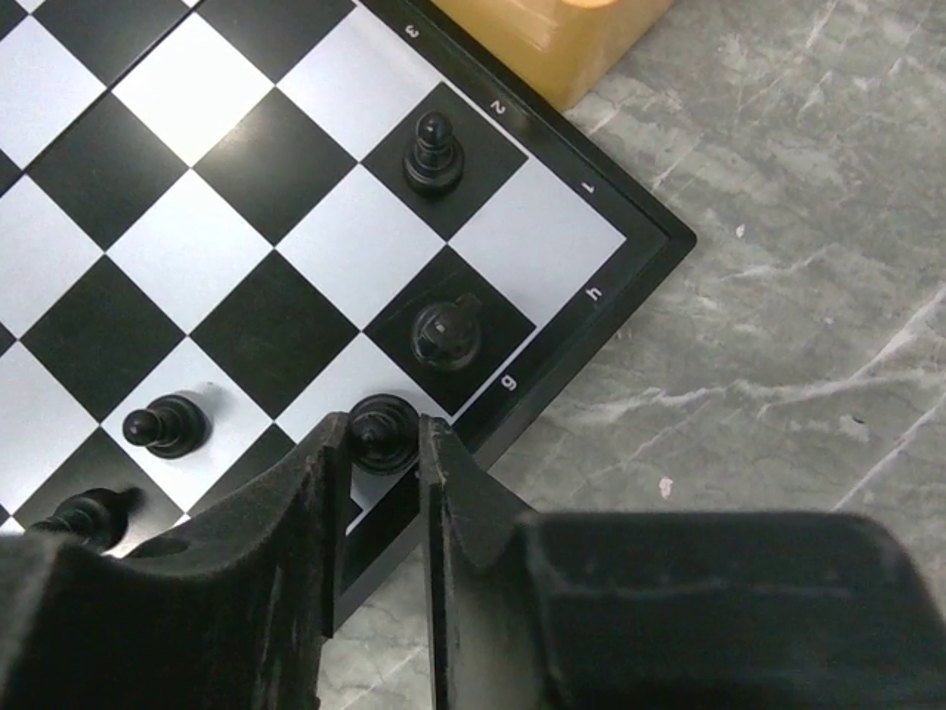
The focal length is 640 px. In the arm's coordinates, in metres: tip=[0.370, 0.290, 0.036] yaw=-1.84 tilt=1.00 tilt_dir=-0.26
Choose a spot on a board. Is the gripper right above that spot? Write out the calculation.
Board: pixel (105, 221)
Spot straight below the gripper: (386, 432)
Gap right in the picture ≈ -0.074 m
Gap up in the picture ≈ 0.055 m
Picture right, in the arm's axes = (cos(yaw), sin(yaw)) = (cos(-1.84), sin(-1.84)) = (-0.266, -0.964)
Picture up, in the arm's axes = (-sin(yaw), cos(yaw)) = (0.964, -0.266)
Move = gap right × picture right + gap up × picture up = -0.074 × (-0.266, -0.964) + 0.055 × (0.964, -0.266) = (0.073, 0.057) m
Target = tip + move = (0.370, 0.290) + (0.073, 0.057) = (0.443, 0.347) m
Distance to move = √(0.073² + 0.057²) = 0.093 m
Lined up (within 0.02 m)? 0.093 ≥ 0.02, so no
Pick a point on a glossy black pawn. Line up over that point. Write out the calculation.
Glossy black pawn: pixel (436, 154)
Spot straight below the gripper: (386, 432)
Gap right in the picture ≈ 0.012 m
Gap up in the picture ≈ 0.068 m
Picture right, in the arm's axes = (cos(yaw), sin(yaw)) = (cos(-1.84), sin(-1.84)) = (-0.266, -0.964)
Picture up, in the arm's axes = (-sin(yaw), cos(yaw)) = (0.964, -0.266)
Move = gap right × picture right + gap up × picture up = 0.012 × (-0.266, -0.964) + 0.068 × (0.964, -0.266) = (0.062, -0.030) m
Target = tip + move = (0.370, 0.290) + (0.062, -0.030) = (0.432, 0.260) m
Distance to move = √(0.062² + (-0.030)²) = 0.069 m
Lined up before moving (within 0.02 m)? 0.069 ≥ 0.02, so no
